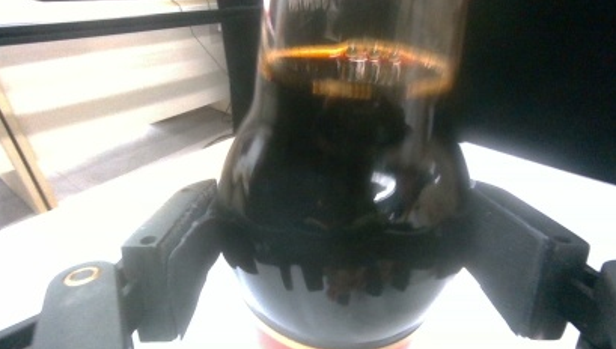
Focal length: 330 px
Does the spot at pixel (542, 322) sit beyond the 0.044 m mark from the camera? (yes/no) Yes.
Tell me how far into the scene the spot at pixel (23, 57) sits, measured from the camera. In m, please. 1.070 m.
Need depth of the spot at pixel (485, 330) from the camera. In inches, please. 8.7 in.
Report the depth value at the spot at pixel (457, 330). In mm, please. 220 mm.
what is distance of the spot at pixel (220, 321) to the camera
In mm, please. 219 mm.
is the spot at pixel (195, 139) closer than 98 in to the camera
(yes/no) Yes.
